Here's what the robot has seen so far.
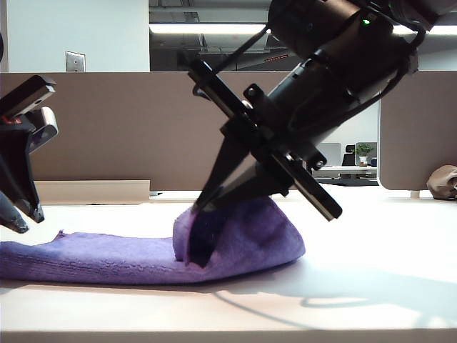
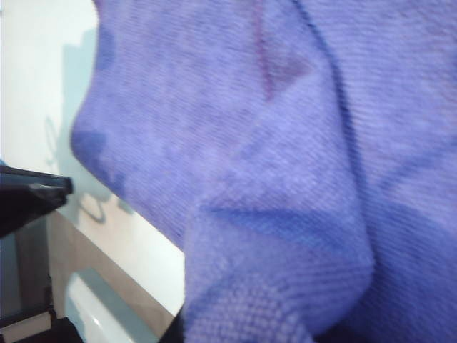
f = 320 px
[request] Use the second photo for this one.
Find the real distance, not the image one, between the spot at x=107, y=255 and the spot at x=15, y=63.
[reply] 0.30 metres
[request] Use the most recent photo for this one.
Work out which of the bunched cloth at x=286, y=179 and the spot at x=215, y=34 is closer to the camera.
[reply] the bunched cloth at x=286, y=179
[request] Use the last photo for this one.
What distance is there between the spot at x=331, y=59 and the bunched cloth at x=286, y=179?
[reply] 0.05 metres
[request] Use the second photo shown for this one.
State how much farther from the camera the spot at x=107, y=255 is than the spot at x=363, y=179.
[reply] 0.18 metres
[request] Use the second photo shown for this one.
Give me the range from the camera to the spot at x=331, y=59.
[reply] 0.12 metres
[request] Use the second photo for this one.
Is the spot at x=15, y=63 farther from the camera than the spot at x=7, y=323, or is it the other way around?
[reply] the spot at x=7, y=323
